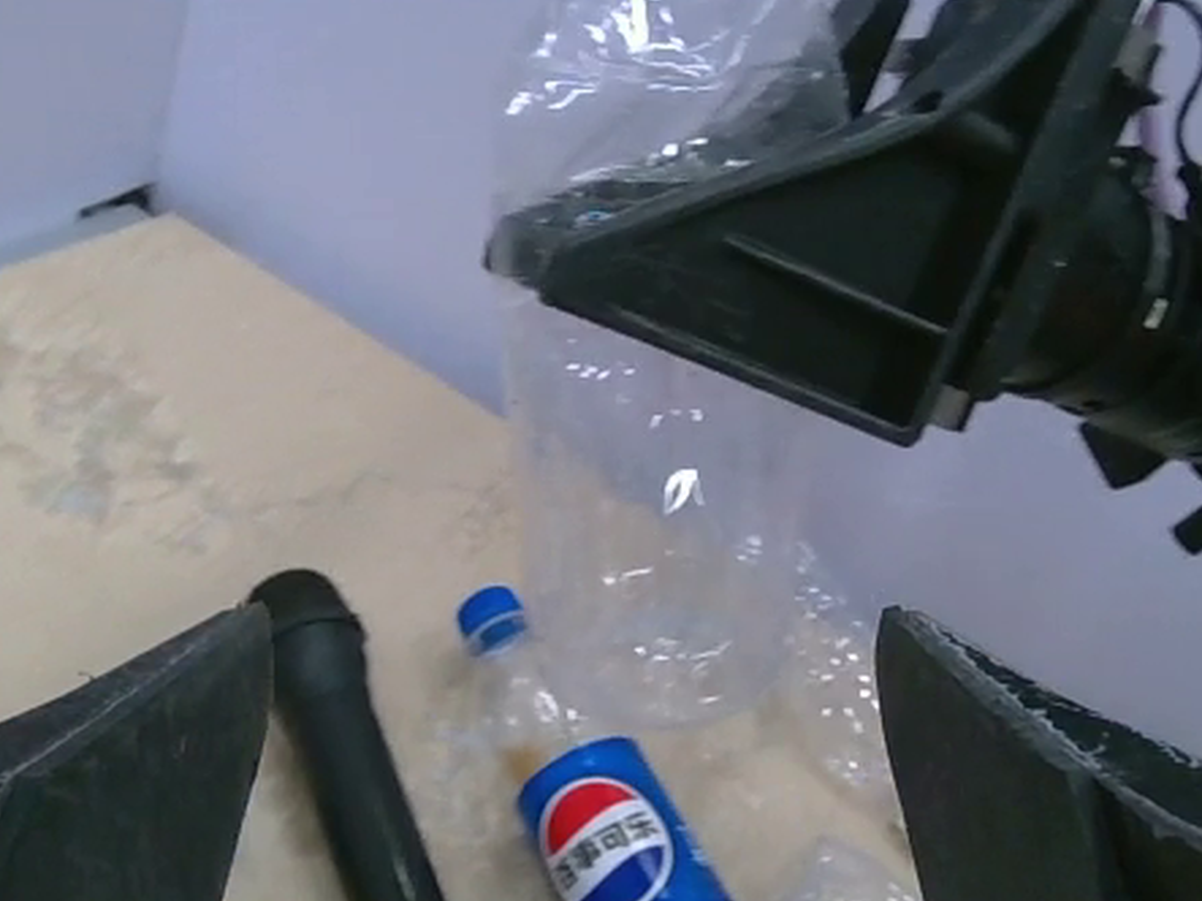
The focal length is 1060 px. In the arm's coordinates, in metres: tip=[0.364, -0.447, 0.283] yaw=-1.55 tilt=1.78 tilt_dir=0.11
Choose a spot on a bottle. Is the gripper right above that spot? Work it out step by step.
Bottle: at (630, 877)
Spot straight below the gripper: below the image
Offset right in the image ≈ 0.097 m
Offset up in the image ≈ 0.118 m
Image right, in the arm's axes = (cos(yaw), sin(yaw)) = (cos(-1.55), sin(-1.55)) = (0.021, -1.000)
Image up, in the arm's axes = (-sin(yaw), cos(yaw)) = (1.000, 0.021)
Move = offset right × image right + offset up × image up = 0.097 × (0.021, -1.000) + 0.118 × (1.000, 0.021) = (0.120, -0.095) m
Target = tip + move = (0.364, -0.447) + (0.120, -0.095) = (0.484, -0.542) m
Distance to move = √(0.120² + (-0.095)²) = 0.153 m
Lined up (within 0.02 m)? 0.153 ≥ 0.02, so no
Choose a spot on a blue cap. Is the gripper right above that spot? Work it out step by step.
Blue cap: at (492, 620)
Spot straight below the gripper: below the image
Offset right in the image ≈ 0.036 m
Offset up in the image ≈ 0.234 m
Image right, in the arm's axes = (cos(yaw), sin(yaw)) = (cos(-1.55), sin(-1.55)) = (0.021, -1.000)
Image up, in the arm's axes = (-sin(yaw), cos(yaw)) = (1.000, 0.021)
Move = offset right × image right + offset up × image up = 0.036 × (0.021, -1.000) + 0.234 × (1.000, 0.021) = (0.235, -0.031) m
Target = tip + move = (0.364, -0.447) + (0.235, -0.031) = (0.599, -0.478) m
Distance to move = √(0.235² + (-0.031)²) = 0.237 m
Lined up (within 0.02 m)? 0.237 ≥ 0.02, so no
